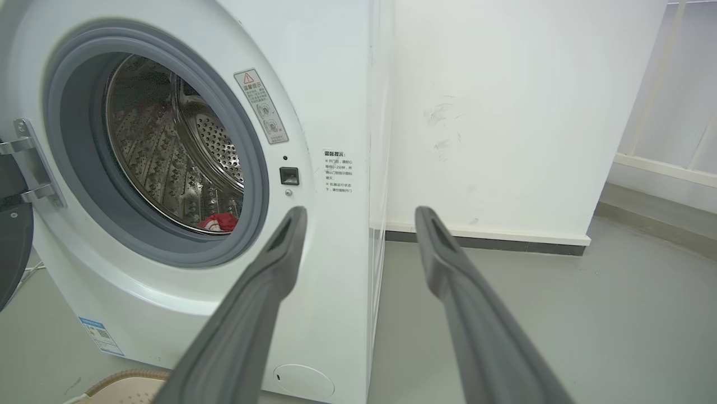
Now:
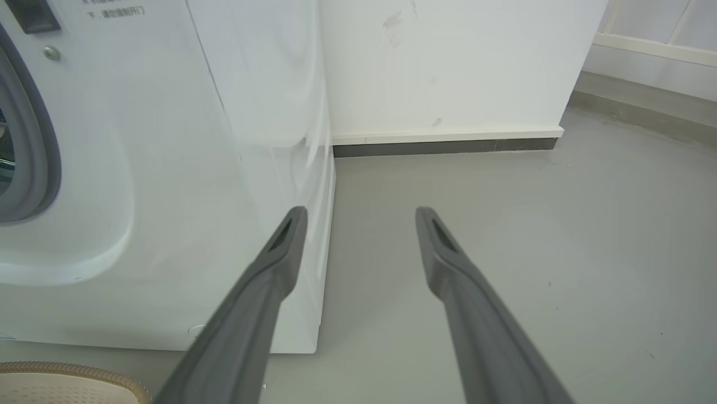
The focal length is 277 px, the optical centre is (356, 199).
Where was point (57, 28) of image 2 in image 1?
[298, 183]
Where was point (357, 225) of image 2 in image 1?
[401, 303]
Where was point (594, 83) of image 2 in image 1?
[624, 198]
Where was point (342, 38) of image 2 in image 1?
[403, 153]
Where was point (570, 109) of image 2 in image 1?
[599, 219]
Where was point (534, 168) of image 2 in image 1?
[563, 271]
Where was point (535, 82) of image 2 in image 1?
[561, 198]
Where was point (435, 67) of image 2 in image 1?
[474, 180]
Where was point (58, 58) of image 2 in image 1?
[290, 195]
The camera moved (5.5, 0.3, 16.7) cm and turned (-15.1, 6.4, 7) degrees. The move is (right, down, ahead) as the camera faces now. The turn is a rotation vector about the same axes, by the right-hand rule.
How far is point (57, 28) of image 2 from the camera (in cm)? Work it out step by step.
In image 1: (298, 183)
Lens distortion: too large to triangulate
Estimated depth ≈ 14.5 cm
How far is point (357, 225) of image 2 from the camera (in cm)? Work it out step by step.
In image 1: (401, 303)
Lens distortion: small
Without the rotation = (401, 303) rotated by (15.1, -6.4, -7) degrees = (375, 221)
Parallax in x = 375 − 357 = 18 px
Pixels from centre = 375 − 356 = 19 px
Depth = (focal length × move right − pixels from centre × move ahead) / parallax = (277 × 5.5 − 19 × 16.7) / 18 = (1523.5 − 317.3) / 18 = 1206.2 / 18 = 67.0 cm
